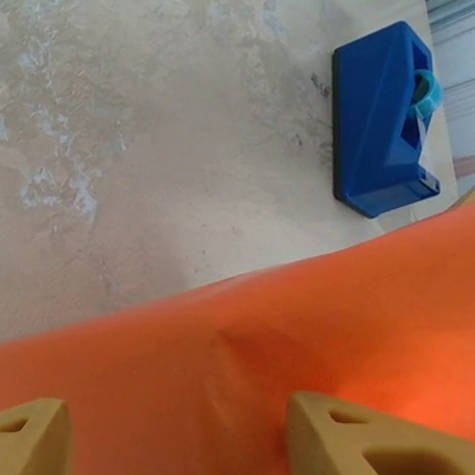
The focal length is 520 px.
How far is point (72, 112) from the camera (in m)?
0.26
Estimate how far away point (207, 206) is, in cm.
32.3
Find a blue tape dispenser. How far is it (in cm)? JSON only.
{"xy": [386, 118], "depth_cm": 42.1}
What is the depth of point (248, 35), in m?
0.39
